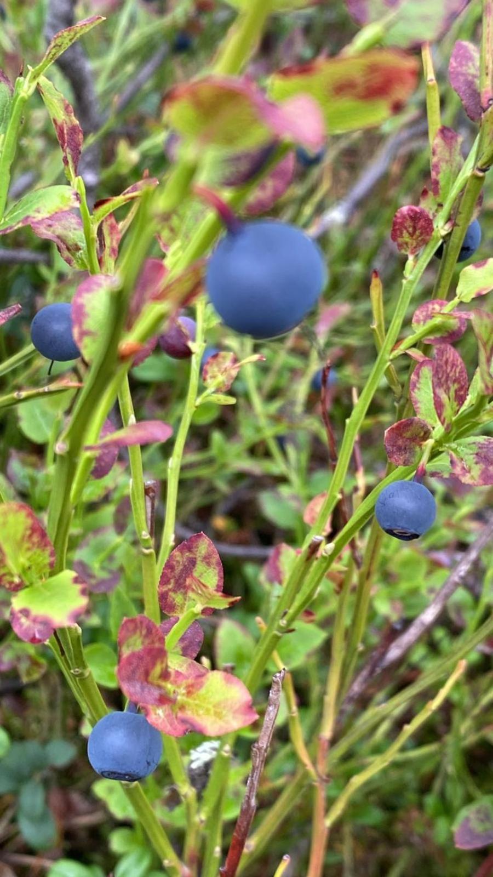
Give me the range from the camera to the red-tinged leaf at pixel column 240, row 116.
0.071 m.
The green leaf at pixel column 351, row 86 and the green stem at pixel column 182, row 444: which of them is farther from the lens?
That's the green stem.
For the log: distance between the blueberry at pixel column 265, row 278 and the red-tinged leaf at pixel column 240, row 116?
0.011 m or so.
